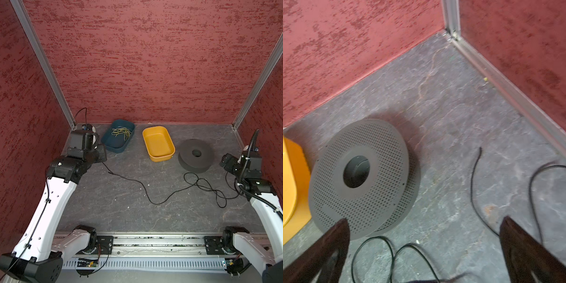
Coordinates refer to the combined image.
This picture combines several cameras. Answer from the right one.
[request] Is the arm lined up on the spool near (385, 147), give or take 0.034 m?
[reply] No
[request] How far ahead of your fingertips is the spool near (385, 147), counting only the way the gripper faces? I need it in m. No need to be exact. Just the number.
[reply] 0.18
